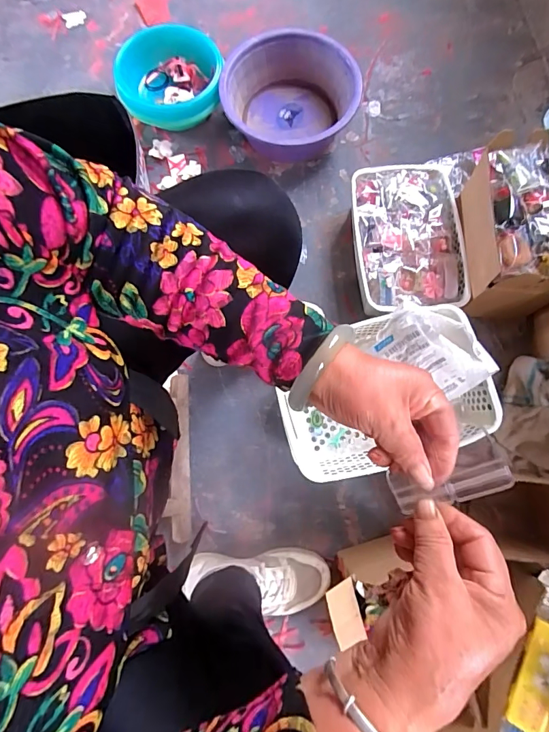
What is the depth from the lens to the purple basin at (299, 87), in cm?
87.5
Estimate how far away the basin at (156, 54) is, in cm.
90.9
